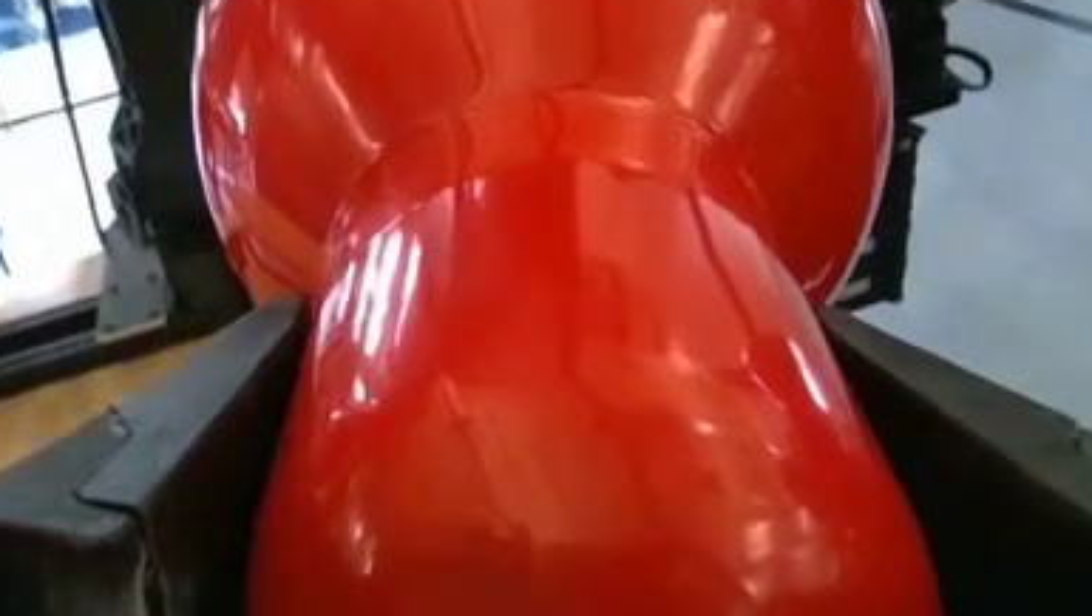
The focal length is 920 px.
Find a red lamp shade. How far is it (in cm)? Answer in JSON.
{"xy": [543, 92], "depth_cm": 10.1}
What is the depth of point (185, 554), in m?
0.068
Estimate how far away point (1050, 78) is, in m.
2.316
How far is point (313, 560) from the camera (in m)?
0.067
